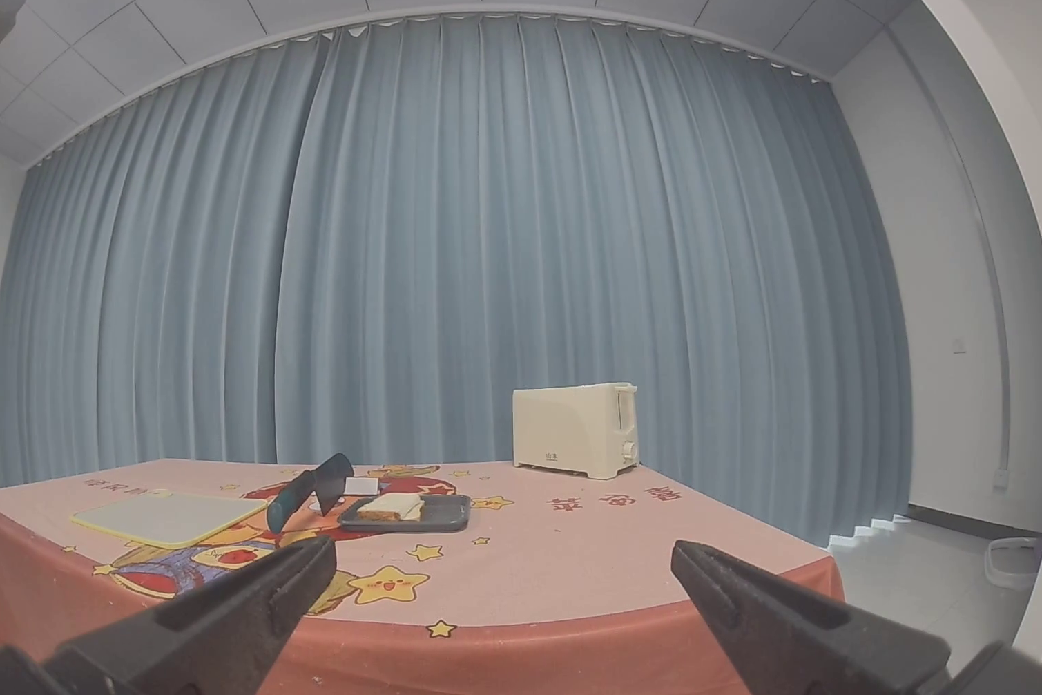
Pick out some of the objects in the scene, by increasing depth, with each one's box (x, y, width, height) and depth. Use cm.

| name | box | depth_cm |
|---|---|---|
| bread slice | [357, 493, 66, 29] | 39.9 |
| dark gray tray | [338, 494, 133, 39] | 42.0 |
| cream toaster | [513, 383, 126, 96] | 59.6 |

